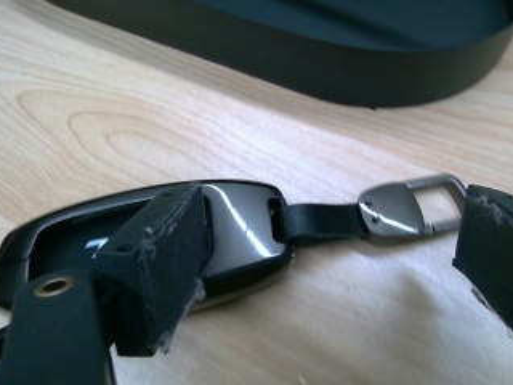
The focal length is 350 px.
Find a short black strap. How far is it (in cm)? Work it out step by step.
Pixel: (308, 223)
Edges: (273, 224), (364, 224)
Apparent span = 364 - 273 = 91 px
True span ≈ 3.1 cm
Depth = focal length × true span / apparent span = 350 × 3.1 / 91 = 11.9 cm
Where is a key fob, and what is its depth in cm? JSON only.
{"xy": [53, 244], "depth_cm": 9.1}
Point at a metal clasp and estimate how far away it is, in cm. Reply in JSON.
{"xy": [391, 212], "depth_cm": 12.1}
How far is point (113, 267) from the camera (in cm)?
6.2
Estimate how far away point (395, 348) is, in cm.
10.4
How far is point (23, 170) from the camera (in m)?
0.13
